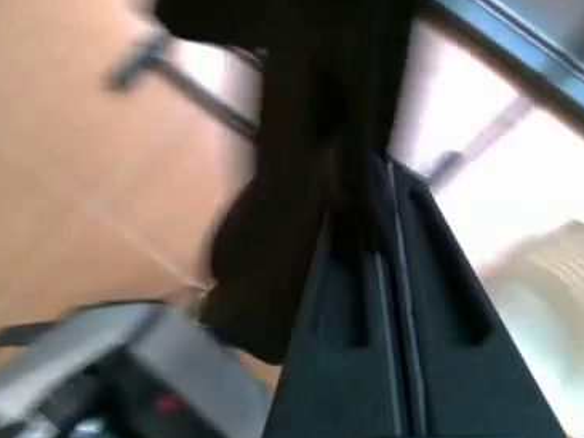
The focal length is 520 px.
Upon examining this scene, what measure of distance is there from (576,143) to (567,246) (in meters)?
0.316

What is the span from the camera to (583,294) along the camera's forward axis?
1140 mm

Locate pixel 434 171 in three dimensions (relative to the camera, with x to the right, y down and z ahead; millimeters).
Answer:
(352, -116, 1258)

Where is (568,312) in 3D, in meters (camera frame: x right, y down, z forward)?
(0.644, 0.218, 1.161)

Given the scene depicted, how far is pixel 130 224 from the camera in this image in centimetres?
121.0

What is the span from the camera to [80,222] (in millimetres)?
1210

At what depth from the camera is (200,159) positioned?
1239 millimetres

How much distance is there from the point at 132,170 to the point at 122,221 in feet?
0.395

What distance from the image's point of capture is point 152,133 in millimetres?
1250

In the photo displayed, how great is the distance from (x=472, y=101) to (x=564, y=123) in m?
0.254

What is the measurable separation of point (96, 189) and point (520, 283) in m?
1.011

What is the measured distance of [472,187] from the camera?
1254 millimetres

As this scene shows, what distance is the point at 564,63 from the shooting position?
130.5 cm

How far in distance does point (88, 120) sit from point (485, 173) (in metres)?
0.961

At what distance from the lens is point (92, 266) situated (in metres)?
1.193

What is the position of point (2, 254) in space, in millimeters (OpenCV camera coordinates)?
(-628, 78, 1197)

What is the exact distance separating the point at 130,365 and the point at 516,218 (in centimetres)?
92.5

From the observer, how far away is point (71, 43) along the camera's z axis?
1292 millimetres
